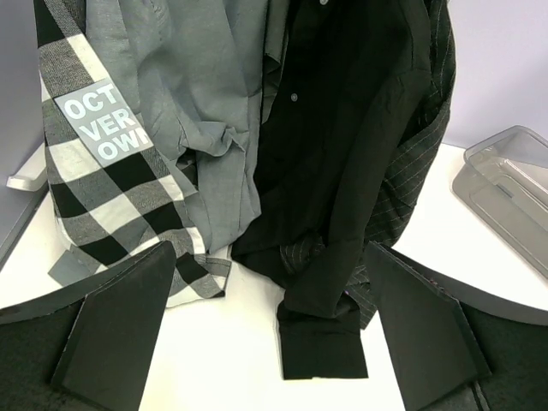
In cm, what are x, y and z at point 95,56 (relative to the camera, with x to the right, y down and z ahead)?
(-13.9, -11.8, 25.6)

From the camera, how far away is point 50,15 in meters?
0.234

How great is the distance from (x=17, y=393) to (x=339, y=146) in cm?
31.0

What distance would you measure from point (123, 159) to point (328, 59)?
0.243m

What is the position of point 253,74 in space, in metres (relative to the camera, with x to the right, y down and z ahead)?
(-0.035, -0.219, 0.545)

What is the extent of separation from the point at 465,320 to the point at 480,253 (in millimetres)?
643

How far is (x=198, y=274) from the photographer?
395mm

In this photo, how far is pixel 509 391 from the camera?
0.064 m

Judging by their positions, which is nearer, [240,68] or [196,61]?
[196,61]

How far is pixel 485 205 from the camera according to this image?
2.123 ft

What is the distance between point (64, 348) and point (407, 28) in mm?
290

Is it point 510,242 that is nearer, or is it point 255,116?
point 255,116

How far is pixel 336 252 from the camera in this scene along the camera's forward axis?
334mm

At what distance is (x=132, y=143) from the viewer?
0.308 meters

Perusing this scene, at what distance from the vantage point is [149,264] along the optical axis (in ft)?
0.391

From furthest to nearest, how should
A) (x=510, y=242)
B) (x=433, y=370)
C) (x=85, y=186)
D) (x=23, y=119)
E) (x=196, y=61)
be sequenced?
(x=510, y=242), (x=23, y=119), (x=196, y=61), (x=85, y=186), (x=433, y=370)

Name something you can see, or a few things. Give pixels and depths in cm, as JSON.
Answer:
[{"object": "black shirts", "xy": [342, 128], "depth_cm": 33.2}]

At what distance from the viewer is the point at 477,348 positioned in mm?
70
